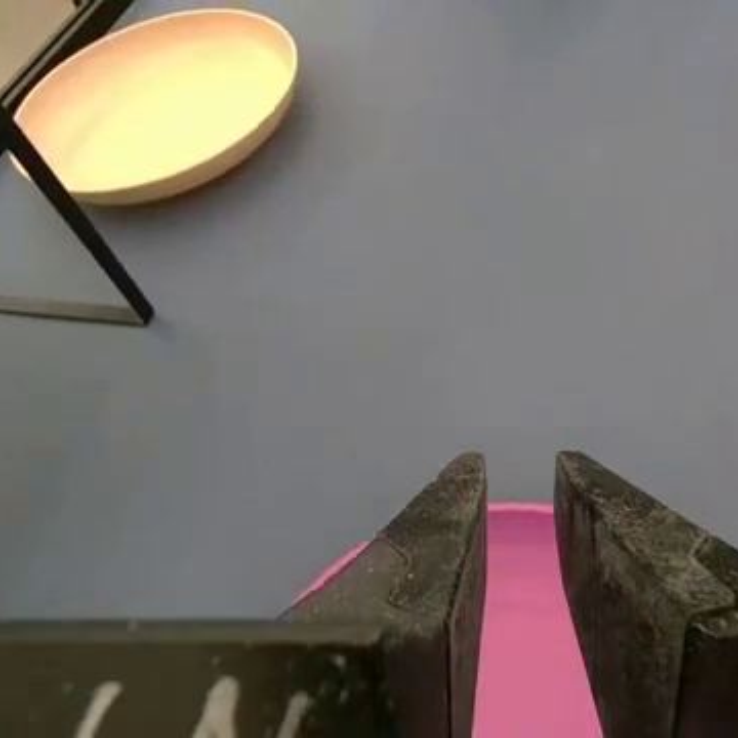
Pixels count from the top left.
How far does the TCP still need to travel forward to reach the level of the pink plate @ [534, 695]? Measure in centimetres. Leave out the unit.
8.5
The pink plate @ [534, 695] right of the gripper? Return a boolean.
true
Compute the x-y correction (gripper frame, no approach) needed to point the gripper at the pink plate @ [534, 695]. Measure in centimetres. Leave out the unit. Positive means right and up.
[1.6, -13.0]
